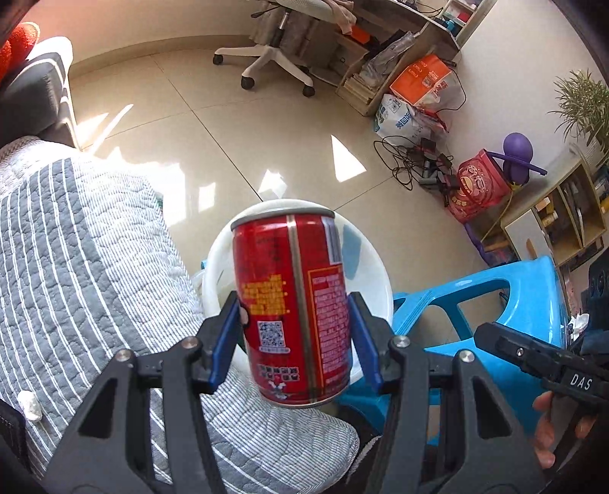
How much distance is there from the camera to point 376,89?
1.026m

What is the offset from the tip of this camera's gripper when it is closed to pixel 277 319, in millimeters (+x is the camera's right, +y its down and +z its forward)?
(-6, -5, -47)

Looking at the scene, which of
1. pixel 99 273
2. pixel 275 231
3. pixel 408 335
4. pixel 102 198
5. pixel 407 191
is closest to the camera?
pixel 275 231

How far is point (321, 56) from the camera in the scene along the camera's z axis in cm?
125.4

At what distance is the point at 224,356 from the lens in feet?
0.250

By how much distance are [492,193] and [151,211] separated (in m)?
1.281

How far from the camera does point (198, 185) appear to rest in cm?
57.4

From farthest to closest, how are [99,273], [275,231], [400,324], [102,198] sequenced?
[400,324] → [102,198] → [99,273] → [275,231]

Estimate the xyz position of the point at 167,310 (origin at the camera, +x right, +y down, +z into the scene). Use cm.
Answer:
(-11.2, 6.3, 17.9)

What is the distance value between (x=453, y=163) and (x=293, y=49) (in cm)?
117.9

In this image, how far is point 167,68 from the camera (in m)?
0.798

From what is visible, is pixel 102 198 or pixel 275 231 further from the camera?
pixel 102 198

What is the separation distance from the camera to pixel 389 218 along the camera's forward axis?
78.3 cm

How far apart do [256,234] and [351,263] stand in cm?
21.2

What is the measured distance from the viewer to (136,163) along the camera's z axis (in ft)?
1.737

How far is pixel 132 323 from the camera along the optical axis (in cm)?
16.0

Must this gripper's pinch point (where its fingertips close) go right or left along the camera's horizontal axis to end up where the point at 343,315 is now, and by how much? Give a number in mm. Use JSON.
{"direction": "right", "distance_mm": 21}

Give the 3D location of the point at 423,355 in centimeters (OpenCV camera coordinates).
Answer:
(4.5, 4.0, 6.5)

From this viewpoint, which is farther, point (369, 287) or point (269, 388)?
point (369, 287)

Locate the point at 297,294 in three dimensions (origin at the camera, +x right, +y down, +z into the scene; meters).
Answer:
(0.001, 0.020, 0.083)

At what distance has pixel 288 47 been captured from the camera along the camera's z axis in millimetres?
1090

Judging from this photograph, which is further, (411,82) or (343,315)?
(411,82)

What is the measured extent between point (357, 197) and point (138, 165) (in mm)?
701

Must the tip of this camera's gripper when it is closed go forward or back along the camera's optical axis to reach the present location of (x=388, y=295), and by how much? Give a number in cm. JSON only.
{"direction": "forward", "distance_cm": 10.0}

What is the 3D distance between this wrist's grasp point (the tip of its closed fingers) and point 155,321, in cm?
13.2

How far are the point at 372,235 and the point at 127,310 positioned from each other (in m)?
0.679

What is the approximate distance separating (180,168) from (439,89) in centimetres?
118.4
